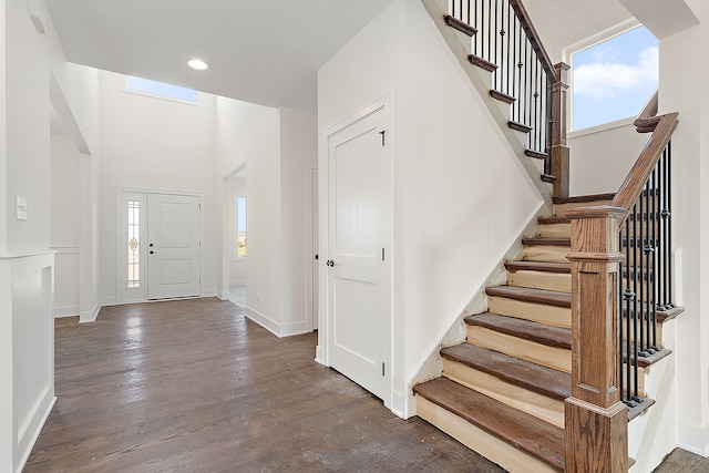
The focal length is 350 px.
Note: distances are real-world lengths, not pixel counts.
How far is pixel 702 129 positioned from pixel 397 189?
5.46ft

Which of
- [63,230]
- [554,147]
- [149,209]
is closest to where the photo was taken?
[554,147]

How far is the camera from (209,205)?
275 inches

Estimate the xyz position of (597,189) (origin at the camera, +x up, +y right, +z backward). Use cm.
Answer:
(49, 257, -373)

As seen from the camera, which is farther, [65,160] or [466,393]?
[65,160]

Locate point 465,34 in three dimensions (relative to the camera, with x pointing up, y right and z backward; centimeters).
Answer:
(146, 81, -255)

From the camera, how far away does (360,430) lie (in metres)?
2.06

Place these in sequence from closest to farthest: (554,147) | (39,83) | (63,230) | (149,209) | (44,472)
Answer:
(44,472), (39,83), (554,147), (63,230), (149,209)

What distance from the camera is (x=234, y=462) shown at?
1.78m

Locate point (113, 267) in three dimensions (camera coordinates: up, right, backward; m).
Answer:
(-0.54, -4.21, -6.15)

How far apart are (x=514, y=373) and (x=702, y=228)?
1.26m

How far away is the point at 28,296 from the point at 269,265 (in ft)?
8.46

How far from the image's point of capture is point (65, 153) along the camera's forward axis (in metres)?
5.14

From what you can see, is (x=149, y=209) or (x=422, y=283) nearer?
(x=422, y=283)

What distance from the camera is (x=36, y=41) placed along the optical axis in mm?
2150

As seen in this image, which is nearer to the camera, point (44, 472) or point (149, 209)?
point (44, 472)

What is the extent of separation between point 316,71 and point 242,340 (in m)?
2.89

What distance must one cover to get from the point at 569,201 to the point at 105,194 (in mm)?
6879

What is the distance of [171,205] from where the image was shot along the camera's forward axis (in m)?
6.63

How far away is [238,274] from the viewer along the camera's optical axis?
27.9 ft

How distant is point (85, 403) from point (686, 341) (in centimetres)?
371

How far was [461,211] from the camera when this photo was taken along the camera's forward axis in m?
2.50

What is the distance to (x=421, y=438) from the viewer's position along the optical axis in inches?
77.7
